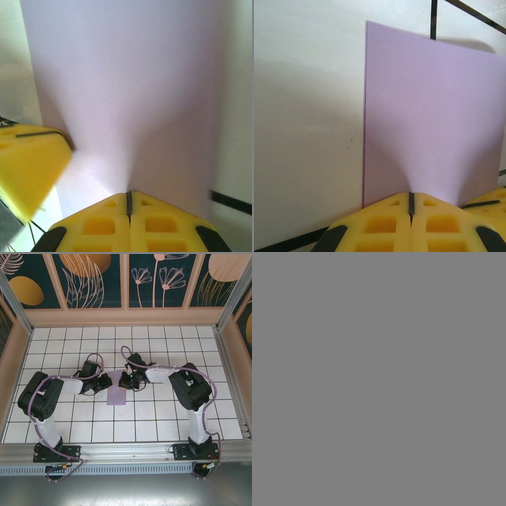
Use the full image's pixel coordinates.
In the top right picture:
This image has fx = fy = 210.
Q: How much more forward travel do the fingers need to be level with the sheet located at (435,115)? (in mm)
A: About 17 millimetres.
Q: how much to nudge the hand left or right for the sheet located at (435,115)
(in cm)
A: 1.1 centimetres right.
